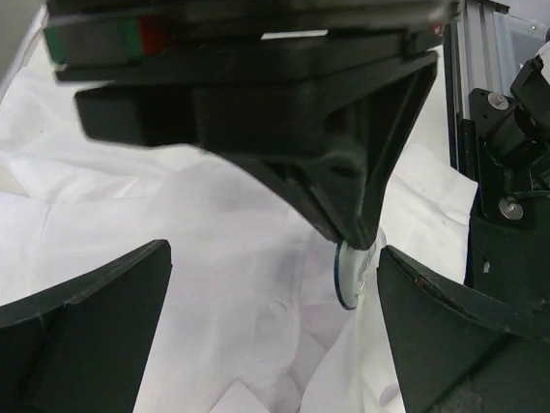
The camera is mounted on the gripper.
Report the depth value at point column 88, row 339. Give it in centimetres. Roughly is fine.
Maybe 9 centimetres.
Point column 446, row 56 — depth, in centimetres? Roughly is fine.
53 centimetres or so.
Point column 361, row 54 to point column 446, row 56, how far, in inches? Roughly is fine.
I get 22 inches.
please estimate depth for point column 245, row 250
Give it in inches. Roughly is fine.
Around 13 inches.
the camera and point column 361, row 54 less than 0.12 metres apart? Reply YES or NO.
YES
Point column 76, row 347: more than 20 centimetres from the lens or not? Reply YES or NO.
NO
